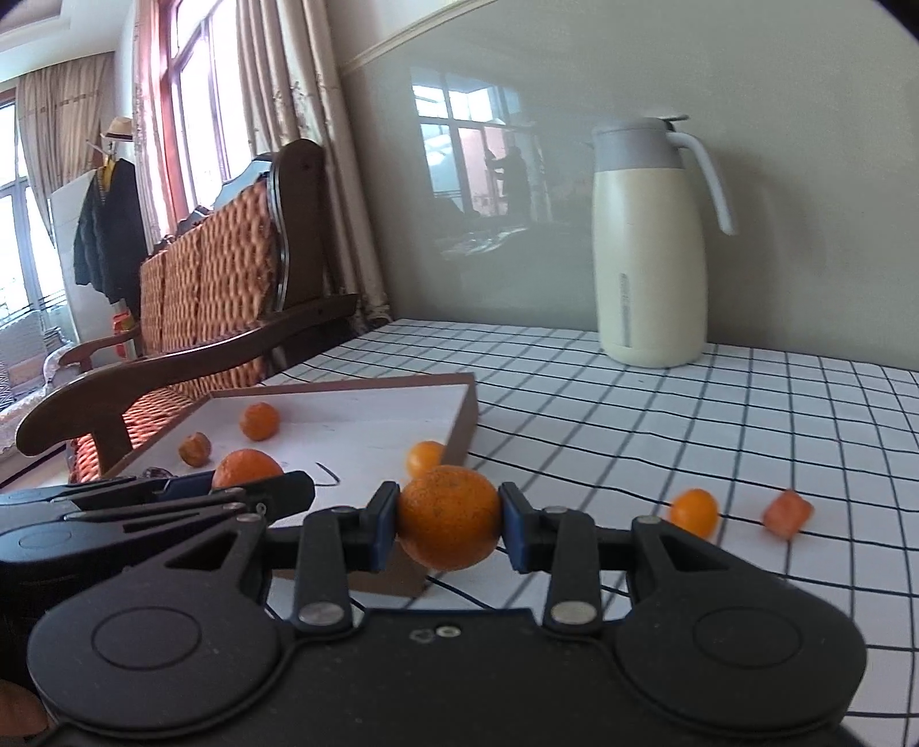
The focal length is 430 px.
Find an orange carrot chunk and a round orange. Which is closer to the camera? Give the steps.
Orange carrot chunk: pixel (790, 512), depth ≈ 18.2 cm
Round orange: pixel (448, 512), depth ≈ 11.7 cm
Comparison: 11.7 < 18.2
Answer: round orange
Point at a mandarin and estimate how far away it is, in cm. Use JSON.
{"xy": [259, 421], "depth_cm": 41.9}
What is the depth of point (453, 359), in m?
0.56
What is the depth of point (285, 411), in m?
0.45
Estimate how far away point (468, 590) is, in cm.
22.2
